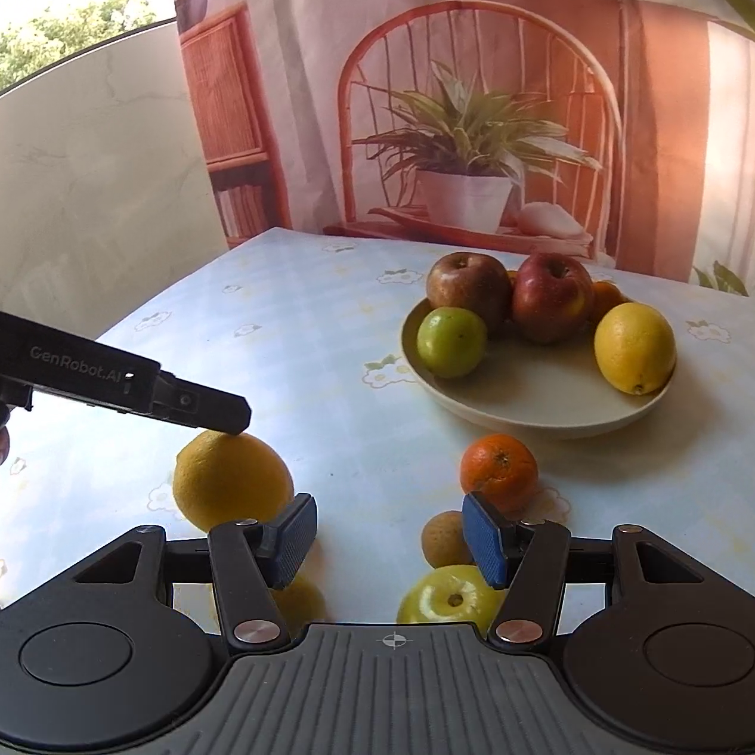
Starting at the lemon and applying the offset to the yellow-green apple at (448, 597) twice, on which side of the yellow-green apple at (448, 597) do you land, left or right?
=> Left
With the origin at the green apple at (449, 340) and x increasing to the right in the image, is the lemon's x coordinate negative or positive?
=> Positive
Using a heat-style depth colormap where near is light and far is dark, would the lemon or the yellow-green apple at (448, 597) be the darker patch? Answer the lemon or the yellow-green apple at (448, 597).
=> The lemon
